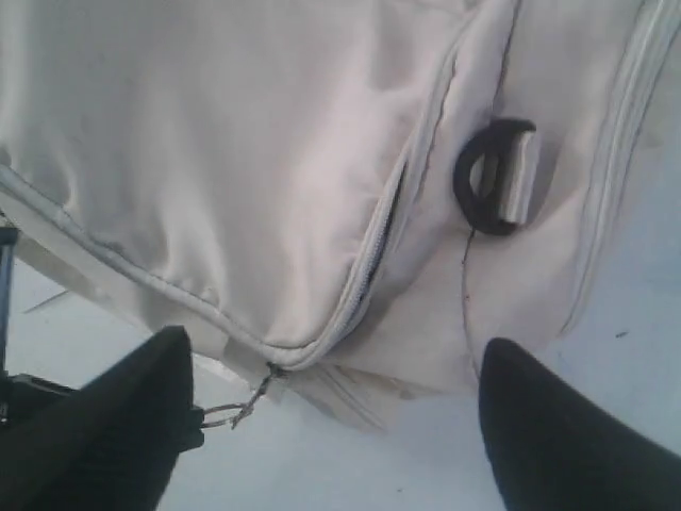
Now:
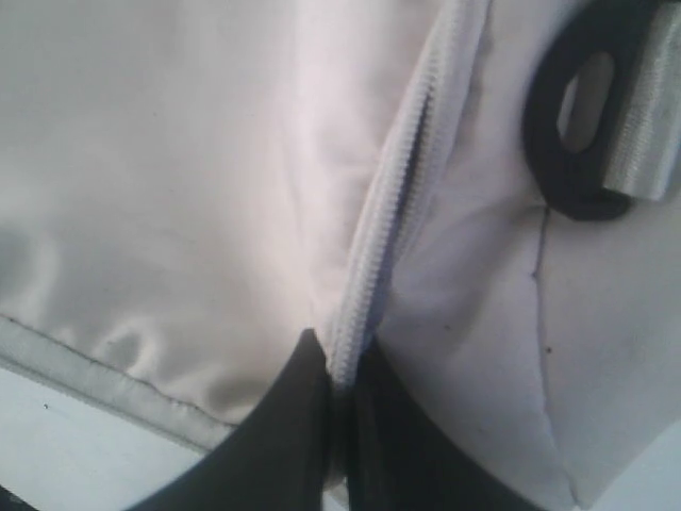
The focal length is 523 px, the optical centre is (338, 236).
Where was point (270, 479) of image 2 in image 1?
on the gripper
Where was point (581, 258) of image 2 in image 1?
[500, 254]
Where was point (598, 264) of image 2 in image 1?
[508, 258]
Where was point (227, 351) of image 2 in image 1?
[285, 303]
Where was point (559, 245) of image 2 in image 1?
[489, 246]
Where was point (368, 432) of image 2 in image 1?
on the gripper
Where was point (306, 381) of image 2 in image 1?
on the gripper
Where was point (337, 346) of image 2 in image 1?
moved
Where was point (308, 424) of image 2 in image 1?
on the gripper
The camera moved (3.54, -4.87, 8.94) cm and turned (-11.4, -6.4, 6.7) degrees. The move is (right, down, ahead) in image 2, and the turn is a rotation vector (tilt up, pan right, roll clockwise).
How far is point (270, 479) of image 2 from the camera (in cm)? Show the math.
Same point in image 1: it moves with the camera, so can't triangulate
Depth by eye ≈ 6.4 cm
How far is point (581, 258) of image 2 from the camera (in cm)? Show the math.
Same point in image 1: (500, 254)
Lens distortion: small
Corrected for the turn = (500, 254) rotated by (11.4, 6.4, -6.7) degrees = (565, 124)
Shift in y = 124 - 258 = -134 px
Pixels from centre = 124 - 236 = -112 px
Depth = (focal length · move down - pixels from centre · move ahead) / shift = (523 · (-4.87) - (-112) · 8.94) / (-134) = (-2547.01 - (-1001.28)) / (-134) = -1545.73 / (-134) = 11.5 cm
